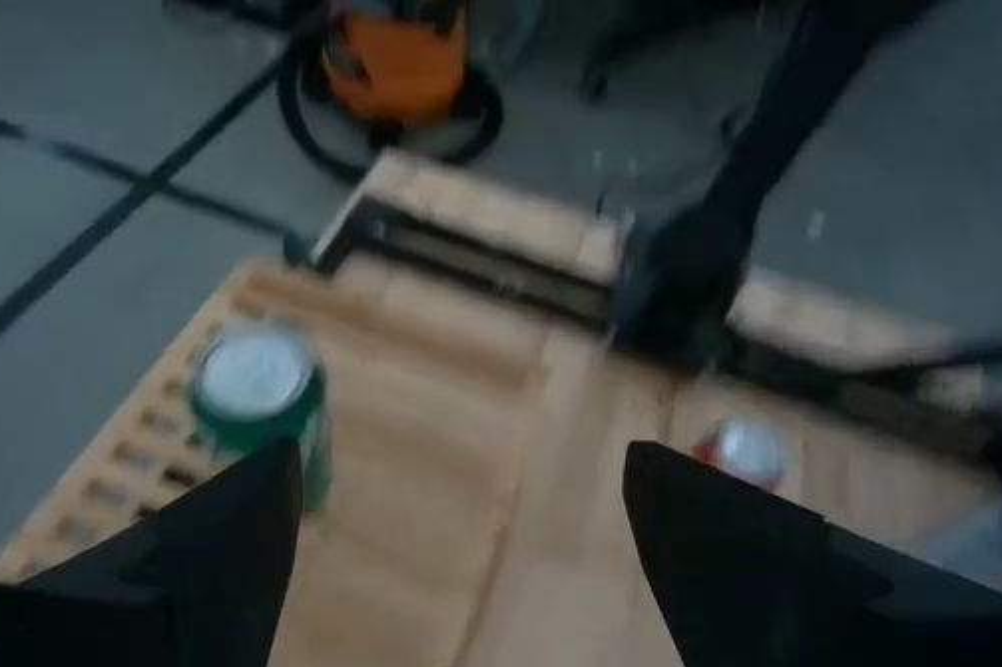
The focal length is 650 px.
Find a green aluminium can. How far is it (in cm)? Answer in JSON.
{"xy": [259, 381], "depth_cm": 29.5}
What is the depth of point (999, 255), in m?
2.21
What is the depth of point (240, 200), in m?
2.00
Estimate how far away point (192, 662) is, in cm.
6.4
